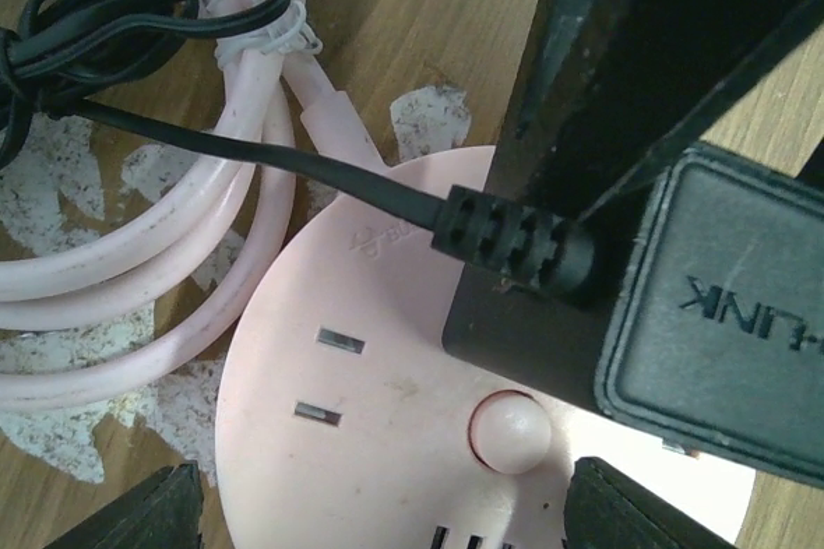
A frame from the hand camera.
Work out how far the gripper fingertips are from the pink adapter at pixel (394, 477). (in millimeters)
7 millimeters in a straight line.

